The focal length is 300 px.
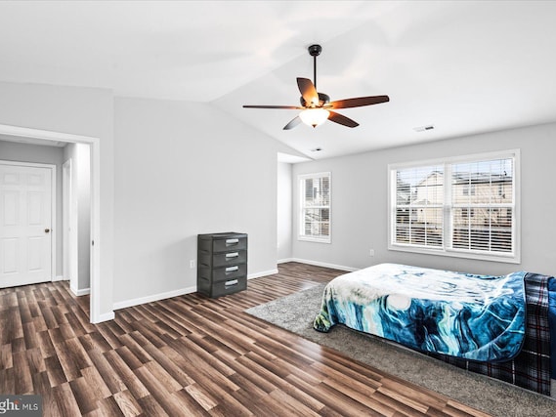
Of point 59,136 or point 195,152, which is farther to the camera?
point 195,152

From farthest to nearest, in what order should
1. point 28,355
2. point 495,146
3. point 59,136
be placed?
point 495,146
point 59,136
point 28,355

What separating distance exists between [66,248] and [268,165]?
386 cm

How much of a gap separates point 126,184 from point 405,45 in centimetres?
362

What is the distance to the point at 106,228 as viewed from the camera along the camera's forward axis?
3.52 metres

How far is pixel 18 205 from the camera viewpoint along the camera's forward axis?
5.00 meters

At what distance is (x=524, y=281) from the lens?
8.31ft

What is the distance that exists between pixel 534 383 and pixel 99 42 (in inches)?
163

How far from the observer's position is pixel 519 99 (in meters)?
3.26

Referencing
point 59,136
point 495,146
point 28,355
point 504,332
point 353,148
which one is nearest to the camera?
point 504,332

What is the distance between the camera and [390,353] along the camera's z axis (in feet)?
8.64

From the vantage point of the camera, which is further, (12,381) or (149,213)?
(149,213)

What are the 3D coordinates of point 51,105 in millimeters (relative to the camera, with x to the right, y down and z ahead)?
(-2357, -1068, 3160)

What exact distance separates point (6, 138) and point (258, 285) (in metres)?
4.53

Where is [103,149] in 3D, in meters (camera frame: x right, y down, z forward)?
(-2.02, -0.68, 3.50)

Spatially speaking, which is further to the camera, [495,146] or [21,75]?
[495,146]

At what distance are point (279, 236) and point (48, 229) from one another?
14.2 feet

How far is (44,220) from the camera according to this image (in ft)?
17.2

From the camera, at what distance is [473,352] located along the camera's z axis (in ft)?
7.29

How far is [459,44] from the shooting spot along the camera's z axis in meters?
2.66

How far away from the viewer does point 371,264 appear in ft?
18.3

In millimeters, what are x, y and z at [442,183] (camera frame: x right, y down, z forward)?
(2648, -409, 4687)

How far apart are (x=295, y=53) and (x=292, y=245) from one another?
4.76 meters
